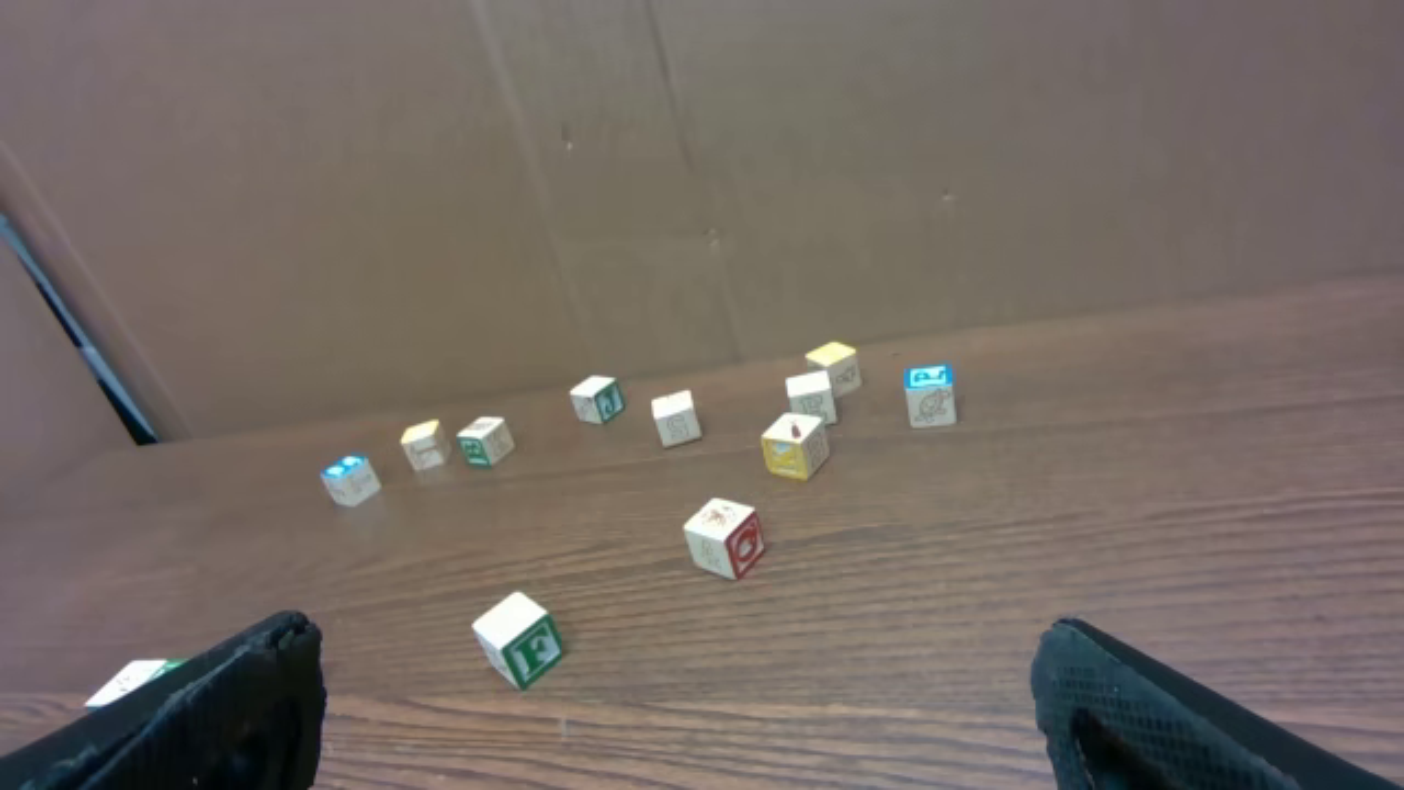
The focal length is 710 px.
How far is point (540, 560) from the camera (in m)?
0.450
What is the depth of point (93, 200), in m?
0.779
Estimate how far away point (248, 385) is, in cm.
85.5
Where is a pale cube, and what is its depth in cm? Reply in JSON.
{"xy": [518, 637], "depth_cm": 34.8}
